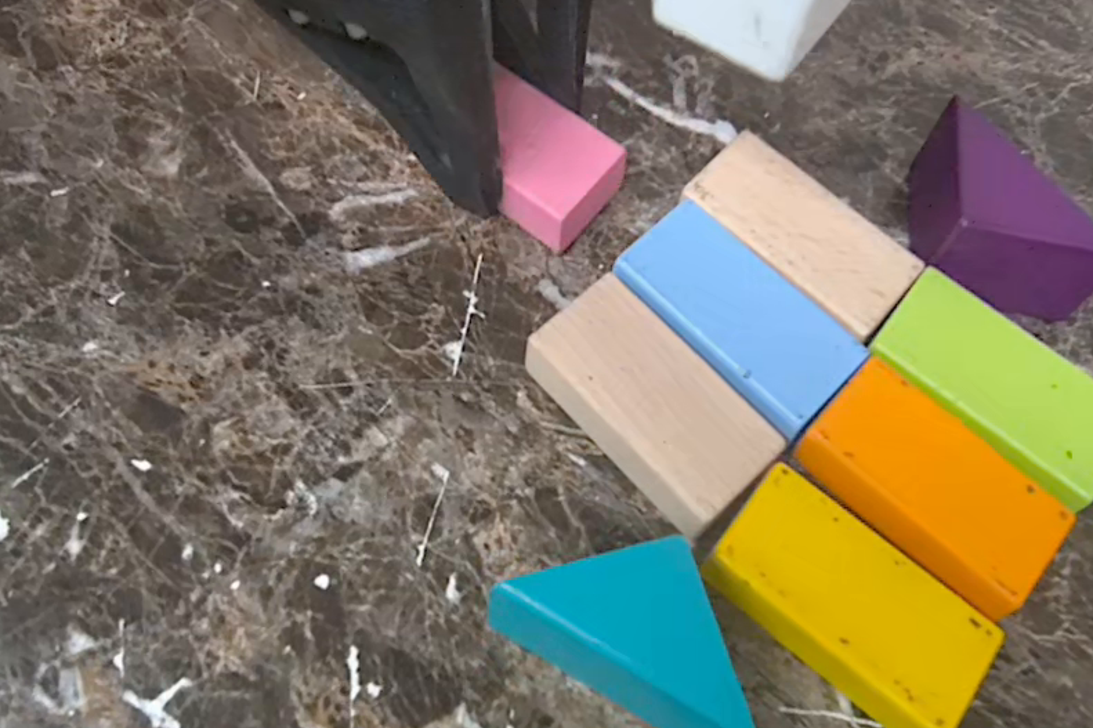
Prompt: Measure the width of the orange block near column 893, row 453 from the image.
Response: About 3.2 cm.

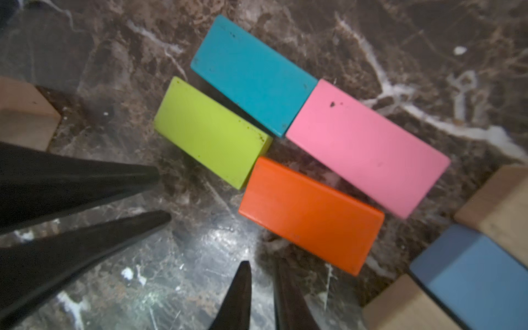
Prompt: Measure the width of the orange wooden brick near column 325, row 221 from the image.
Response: About 2.9 cm.

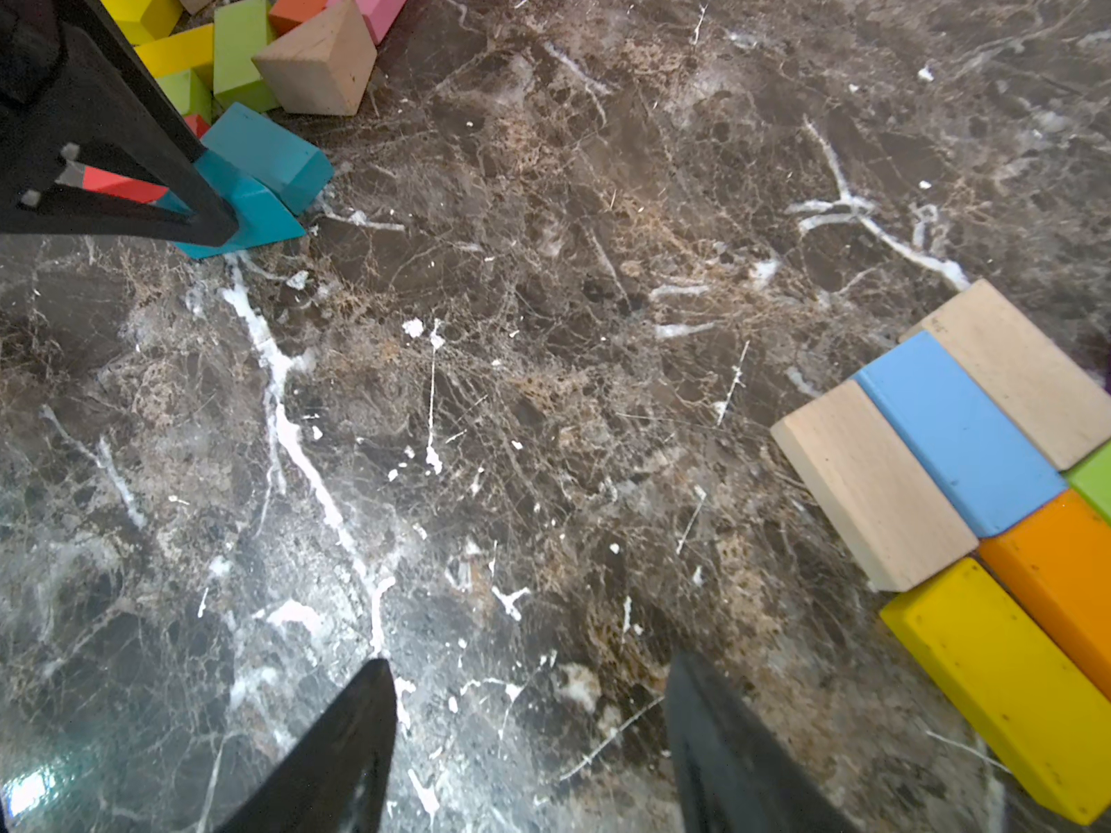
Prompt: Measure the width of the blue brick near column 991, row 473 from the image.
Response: About 3.1 cm.

